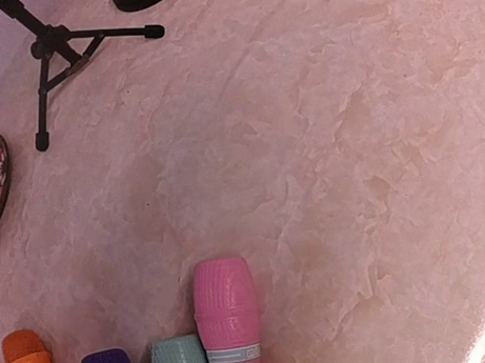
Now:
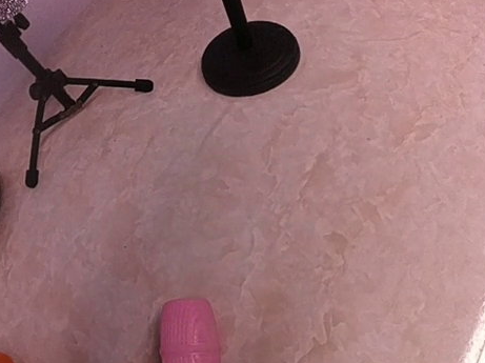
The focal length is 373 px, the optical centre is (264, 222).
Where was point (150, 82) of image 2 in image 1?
[161, 27]
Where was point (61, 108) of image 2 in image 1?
[67, 65]
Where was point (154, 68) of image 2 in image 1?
[164, 13]
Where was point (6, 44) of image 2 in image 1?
[0, 4]
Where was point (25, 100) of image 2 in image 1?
[29, 61]
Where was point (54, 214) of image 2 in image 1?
[69, 176]
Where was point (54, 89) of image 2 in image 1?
[57, 46]
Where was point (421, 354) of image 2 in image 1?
[470, 307]
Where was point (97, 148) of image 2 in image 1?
[109, 102]
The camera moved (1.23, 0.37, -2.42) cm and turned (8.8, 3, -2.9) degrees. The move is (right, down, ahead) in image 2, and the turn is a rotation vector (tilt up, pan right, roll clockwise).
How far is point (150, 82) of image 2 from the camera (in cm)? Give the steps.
Same point in image 1: (161, 27)
Lens distortion: too large to triangulate
Estimated depth ~ 39.4 cm
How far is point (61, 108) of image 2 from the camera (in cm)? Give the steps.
Same point in image 1: (67, 65)
Lens distortion: too large to triangulate
Estimated depth ~ 43.3 cm
